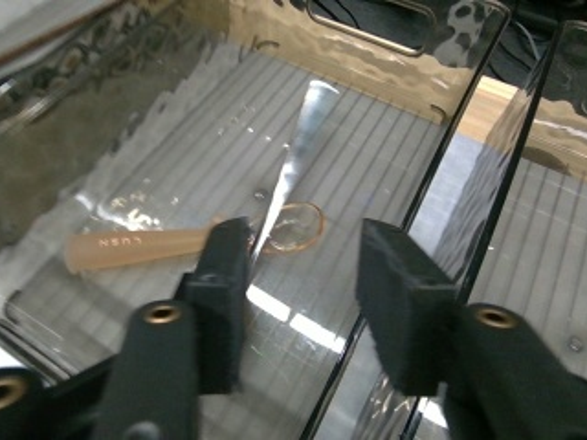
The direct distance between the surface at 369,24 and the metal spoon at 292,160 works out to 4.0 in.
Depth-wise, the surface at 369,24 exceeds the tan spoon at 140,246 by 2.5 in.
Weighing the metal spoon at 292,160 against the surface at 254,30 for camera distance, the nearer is the metal spoon at 292,160.
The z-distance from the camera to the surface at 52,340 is 7.1 in.
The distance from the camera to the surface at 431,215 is 8.9 in.
